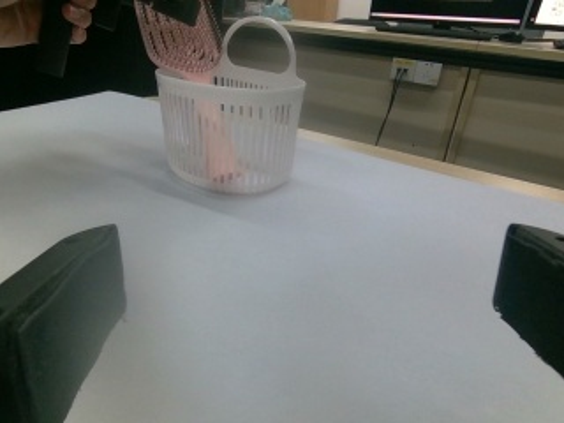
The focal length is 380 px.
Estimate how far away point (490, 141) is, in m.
1.373
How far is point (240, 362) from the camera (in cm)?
18.8
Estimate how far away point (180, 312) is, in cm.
21.5
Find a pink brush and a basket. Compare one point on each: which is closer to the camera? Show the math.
Pink brush: at (182, 46), depth ≈ 34.6 cm
Basket: at (231, 117), depth ≈ 30.2 cm
Compare the depths: 30.2 < 34.6
Closer: basket
